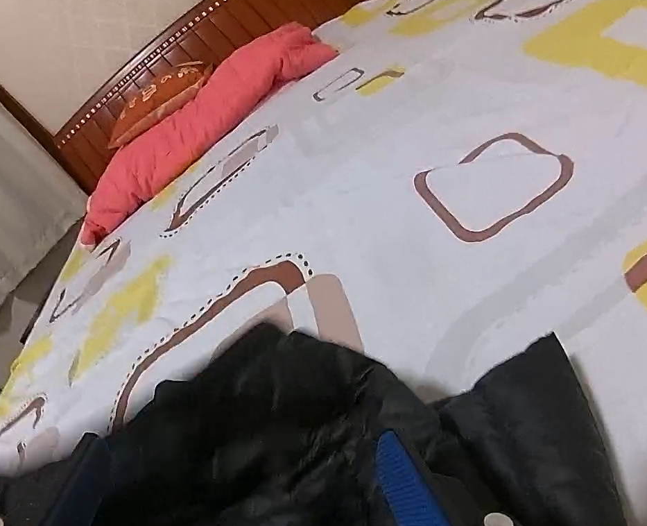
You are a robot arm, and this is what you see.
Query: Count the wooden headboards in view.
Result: One
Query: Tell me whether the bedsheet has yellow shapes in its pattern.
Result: Yes, the bedsheet has yellow shapes in its pattern.
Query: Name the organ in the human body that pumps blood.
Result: The heart
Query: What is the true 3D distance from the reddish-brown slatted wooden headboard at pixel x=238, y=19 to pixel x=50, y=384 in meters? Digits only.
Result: 1.30
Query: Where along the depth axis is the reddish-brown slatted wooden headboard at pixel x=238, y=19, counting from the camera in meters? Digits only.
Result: 1.29
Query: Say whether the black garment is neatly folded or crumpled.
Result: Crumpled
